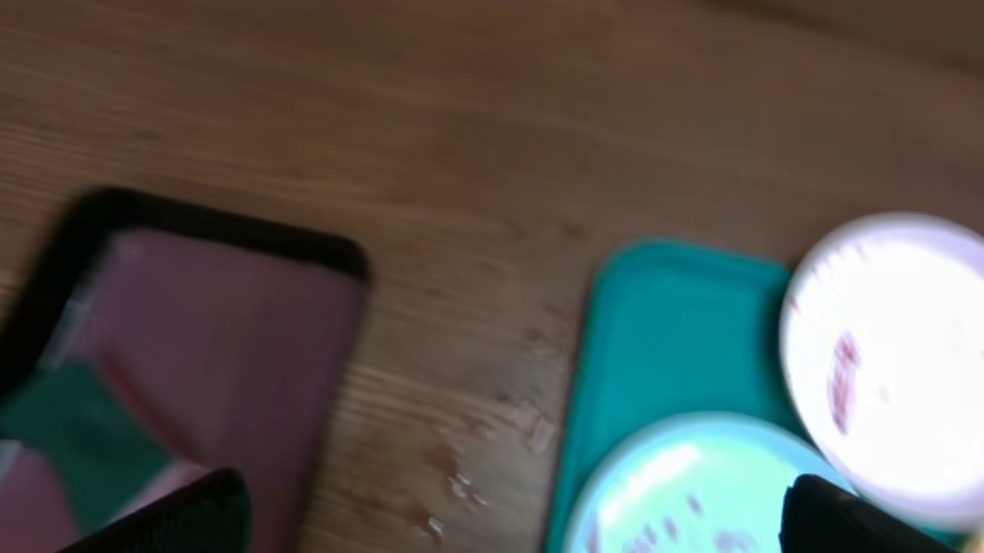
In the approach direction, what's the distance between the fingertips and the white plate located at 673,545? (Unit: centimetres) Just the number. 15.0
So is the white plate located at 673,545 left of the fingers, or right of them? right
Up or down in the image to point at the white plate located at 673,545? down
